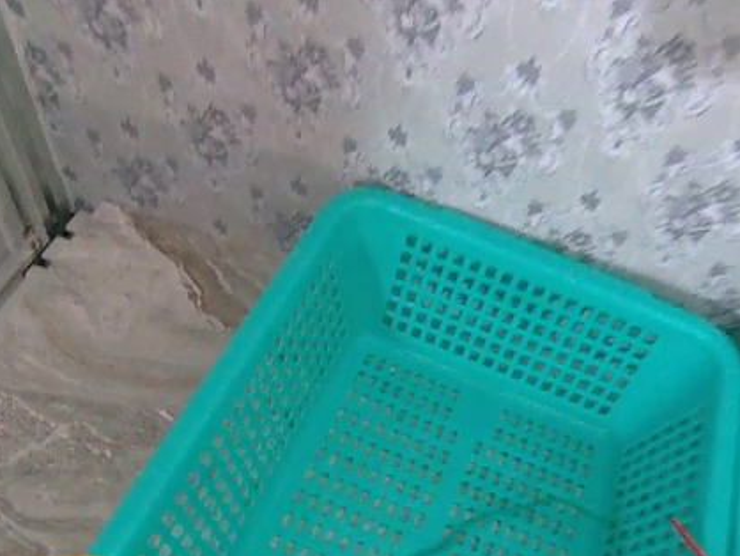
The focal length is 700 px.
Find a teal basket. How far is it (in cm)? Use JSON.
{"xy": [393, 544], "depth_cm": 40.7}
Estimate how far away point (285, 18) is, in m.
0.36
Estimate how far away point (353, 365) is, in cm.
46.5
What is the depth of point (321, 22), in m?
0.35
